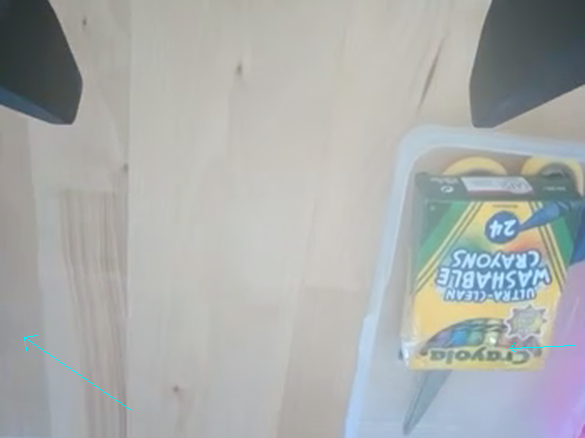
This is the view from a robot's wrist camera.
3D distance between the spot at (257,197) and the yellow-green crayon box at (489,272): 11.8 centimeters
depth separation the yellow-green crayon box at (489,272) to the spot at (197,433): 11.3 centimeters
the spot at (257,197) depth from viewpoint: 27.7 centimeters
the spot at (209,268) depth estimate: 29.8 centimeters
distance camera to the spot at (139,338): 32.2 centimeters
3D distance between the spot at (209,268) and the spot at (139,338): 6.5 centimeters
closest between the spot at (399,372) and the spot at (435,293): the spot at (435,293)
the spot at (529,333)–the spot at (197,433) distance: 21.7 centimeters
